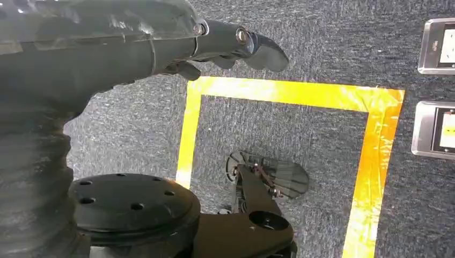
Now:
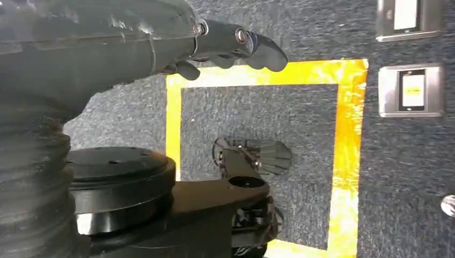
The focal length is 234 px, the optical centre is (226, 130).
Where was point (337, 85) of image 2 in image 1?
[367, 114]
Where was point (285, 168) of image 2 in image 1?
[300, 192]
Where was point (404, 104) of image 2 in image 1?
[441, 144]
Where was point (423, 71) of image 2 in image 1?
out of view
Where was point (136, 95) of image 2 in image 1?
[155, 96]
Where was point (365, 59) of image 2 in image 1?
[402, 91]
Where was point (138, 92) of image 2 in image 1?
[158, 93]
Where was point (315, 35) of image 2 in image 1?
[349, 58]
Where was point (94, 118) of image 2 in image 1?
[111, 113]
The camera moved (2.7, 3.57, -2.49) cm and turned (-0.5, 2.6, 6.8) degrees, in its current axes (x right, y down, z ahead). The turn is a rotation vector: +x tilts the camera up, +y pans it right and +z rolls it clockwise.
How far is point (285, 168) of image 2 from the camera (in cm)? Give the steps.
Match in image 1: (300, 192)
Lens distortion: small
Corrected for the turn = (300, 192) rotated by (0.5, -2.6, -6.8) degrees = (295, 181)
Parallax in y = 181 − 168 = 13 px
Pixels from centre = 181 − 130 = 51 px
Depth = (focal length × move down − pixels from centre × move ahead) ÷ parallax = (234 × 3.57 − 51 × (-2.49)) ÷ 13 = (835.38 − (-126.99)) ÷ 13 = 962.37 ÷ 13 = 74.0 cm
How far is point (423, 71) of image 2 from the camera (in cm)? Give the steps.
Match in image 1: out of view, so can't triangulate
Estimated depth ≈ 58.4 cm
